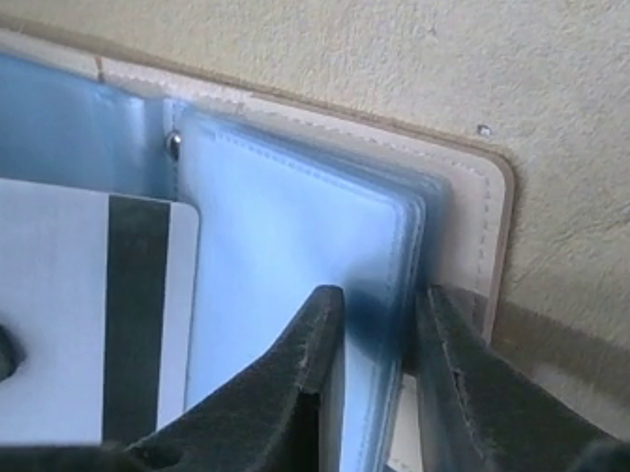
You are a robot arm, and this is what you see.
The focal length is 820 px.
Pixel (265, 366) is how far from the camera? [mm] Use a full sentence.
The range from the camera to pixel (265, 366) is 105 millimetres.
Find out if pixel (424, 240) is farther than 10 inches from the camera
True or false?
False
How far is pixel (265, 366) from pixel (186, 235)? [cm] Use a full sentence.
As the crow flies, pixel (265, 366) to pixel (186, 235) is 8.0 centimetres.
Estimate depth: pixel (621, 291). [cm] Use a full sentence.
The estimated depth of pixel (621, 291) from the camera is 13.2 centimetres.
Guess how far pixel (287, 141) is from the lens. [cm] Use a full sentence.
From the viewpoint of this photo, pixel (287, 141) is 16.6 centimetres away.
